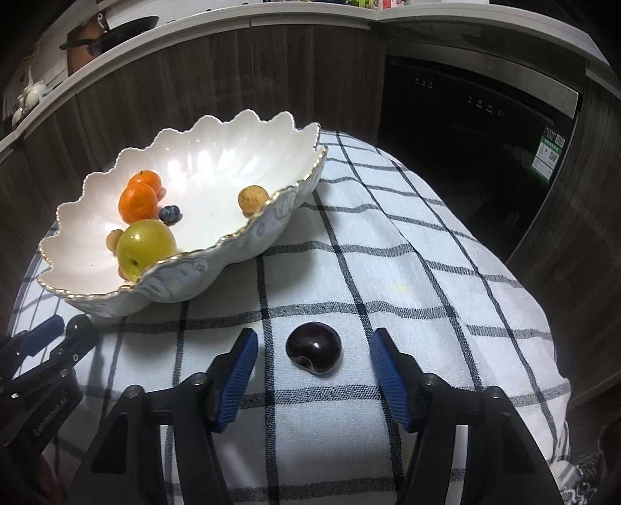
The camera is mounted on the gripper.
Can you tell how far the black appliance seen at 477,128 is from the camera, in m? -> The black appliance seen at 477,128 sits about 0.331 metres away.
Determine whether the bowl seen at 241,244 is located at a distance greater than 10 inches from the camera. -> No.
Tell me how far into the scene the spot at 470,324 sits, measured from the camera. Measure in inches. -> I'd say 5.1 inches.
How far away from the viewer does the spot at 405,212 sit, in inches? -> Roughly 8.0 inches from the viewpoint.
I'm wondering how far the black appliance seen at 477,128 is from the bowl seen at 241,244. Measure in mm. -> Close to 496 millimetres.
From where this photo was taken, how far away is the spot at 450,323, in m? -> Its depth is about 0.123 metres.
